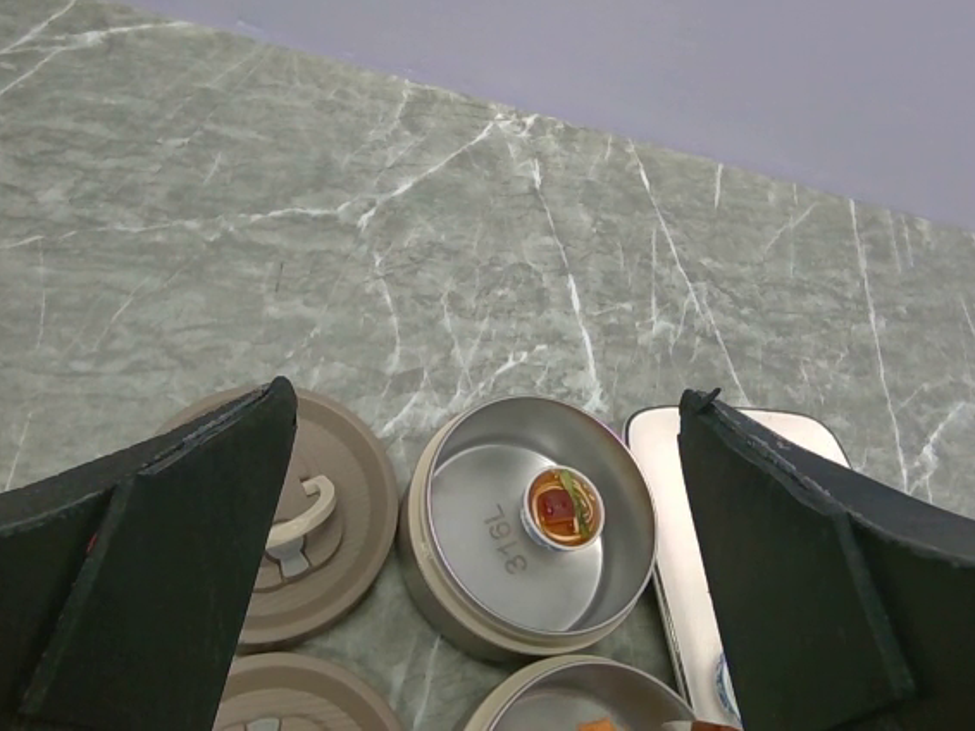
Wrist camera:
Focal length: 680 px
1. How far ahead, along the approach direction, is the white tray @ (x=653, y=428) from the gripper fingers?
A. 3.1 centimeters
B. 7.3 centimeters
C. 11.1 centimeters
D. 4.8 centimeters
C.
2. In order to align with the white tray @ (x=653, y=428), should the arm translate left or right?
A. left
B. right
B.
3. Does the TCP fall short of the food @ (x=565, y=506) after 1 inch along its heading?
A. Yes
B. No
A.
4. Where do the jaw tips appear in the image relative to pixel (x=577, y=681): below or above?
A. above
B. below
A.
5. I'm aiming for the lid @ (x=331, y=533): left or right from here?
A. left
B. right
A.
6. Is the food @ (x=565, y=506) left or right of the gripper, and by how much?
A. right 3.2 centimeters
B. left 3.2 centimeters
A.
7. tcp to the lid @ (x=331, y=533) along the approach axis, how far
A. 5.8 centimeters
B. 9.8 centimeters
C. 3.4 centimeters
C.
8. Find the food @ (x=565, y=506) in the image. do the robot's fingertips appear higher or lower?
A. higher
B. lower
A.
